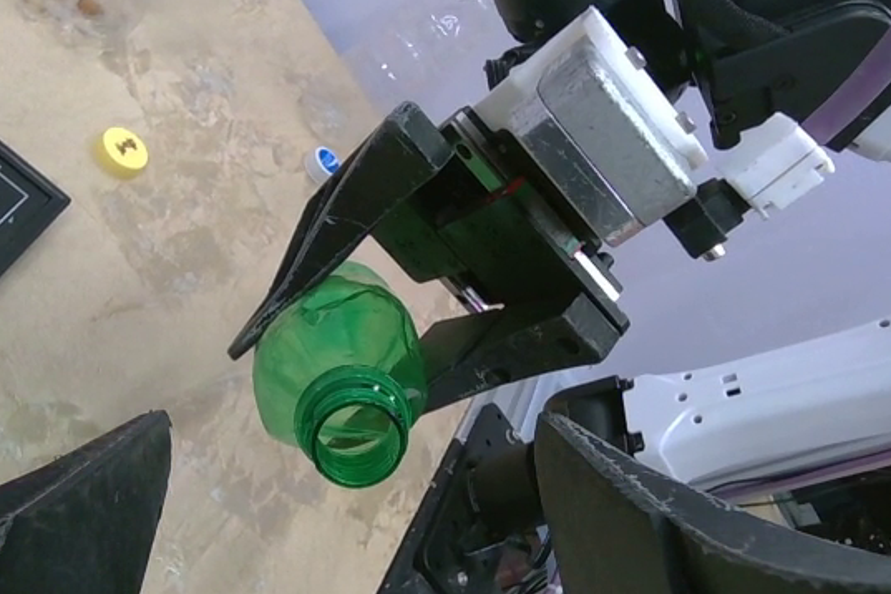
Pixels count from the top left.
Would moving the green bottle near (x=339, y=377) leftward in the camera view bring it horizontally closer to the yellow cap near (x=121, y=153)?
Yes.
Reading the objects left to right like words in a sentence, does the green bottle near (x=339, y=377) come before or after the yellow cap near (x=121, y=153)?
After.
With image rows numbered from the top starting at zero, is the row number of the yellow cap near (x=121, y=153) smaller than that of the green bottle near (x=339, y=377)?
Yes.
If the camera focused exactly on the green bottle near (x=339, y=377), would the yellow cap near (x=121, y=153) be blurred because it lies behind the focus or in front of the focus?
Behind the focus.
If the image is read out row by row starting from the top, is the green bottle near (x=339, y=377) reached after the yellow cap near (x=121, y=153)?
Yes.
